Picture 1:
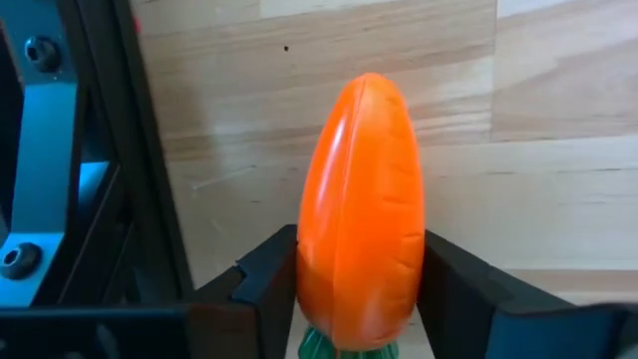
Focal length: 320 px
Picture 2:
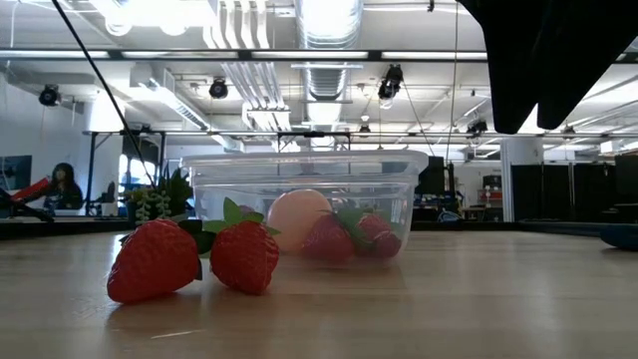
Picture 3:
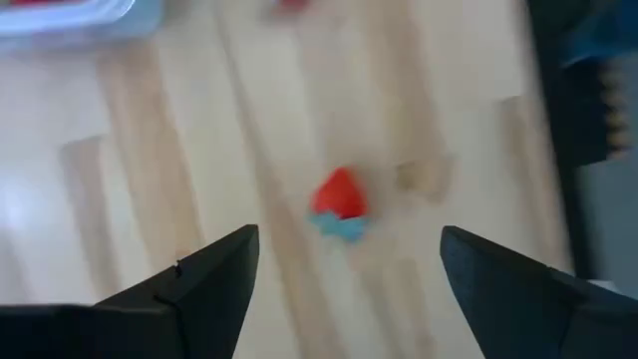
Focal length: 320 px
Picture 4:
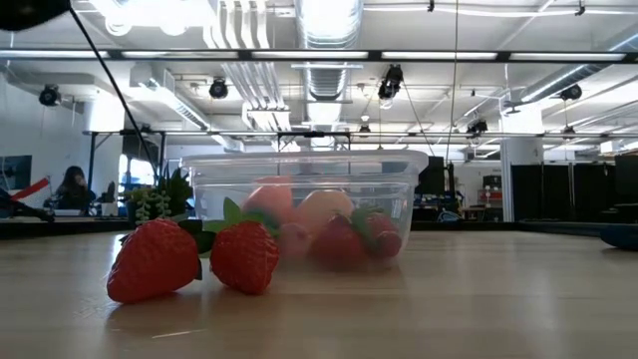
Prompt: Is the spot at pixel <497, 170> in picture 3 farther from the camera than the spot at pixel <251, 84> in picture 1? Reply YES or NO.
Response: YES

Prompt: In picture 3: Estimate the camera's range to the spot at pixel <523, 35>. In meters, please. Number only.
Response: 0.193

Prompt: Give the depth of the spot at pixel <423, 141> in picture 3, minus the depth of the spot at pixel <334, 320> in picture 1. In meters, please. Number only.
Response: 0.118

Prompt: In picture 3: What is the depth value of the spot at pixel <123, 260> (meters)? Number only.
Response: 0.198

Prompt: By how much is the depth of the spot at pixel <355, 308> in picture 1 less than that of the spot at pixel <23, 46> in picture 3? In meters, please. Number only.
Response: 0.112

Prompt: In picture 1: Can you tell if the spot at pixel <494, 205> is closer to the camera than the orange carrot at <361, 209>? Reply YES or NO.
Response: NO

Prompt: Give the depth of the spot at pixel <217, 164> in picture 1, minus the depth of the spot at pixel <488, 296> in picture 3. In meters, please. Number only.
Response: 0.038

